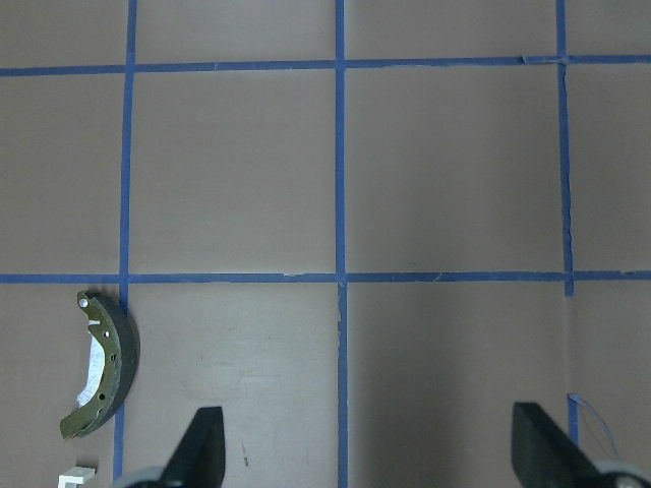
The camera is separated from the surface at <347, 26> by 20.9 inches.
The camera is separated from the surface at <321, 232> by 20.3 inches.
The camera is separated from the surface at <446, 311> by 19.8 inches.
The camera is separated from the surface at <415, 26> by 20.7 inches.
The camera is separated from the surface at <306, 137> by 20.6 inches.
